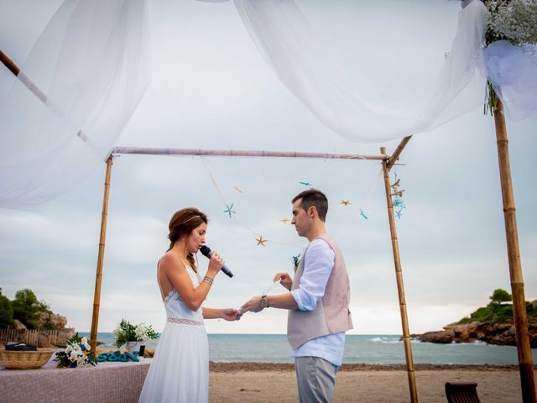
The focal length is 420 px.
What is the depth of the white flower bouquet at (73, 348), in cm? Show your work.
Endpoints: (54, 359), (96, 359)
Physical size ≈ 27.7 cm
Size in the image = 96 - 54 = 42 px
Distance from the camera = focal length * physical size / size in the image = 420 * 27.7 / 42 = 277.0 cm
